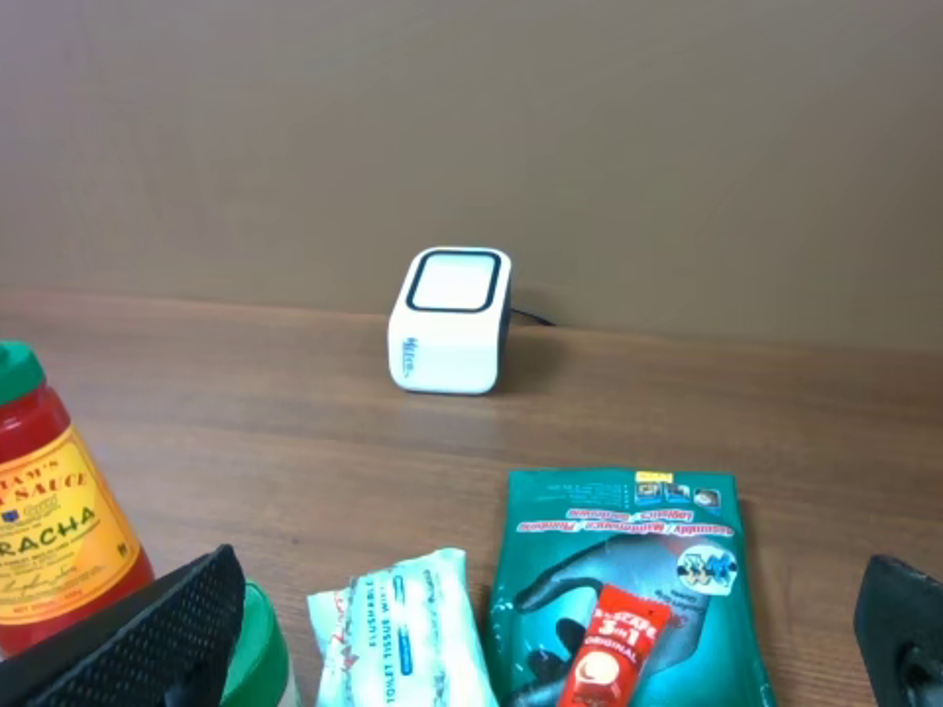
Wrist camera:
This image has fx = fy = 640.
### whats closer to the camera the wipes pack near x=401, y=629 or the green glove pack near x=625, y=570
the wipes pack

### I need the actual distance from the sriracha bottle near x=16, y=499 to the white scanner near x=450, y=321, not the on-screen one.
12.0 in

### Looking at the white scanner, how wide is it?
3.7 in

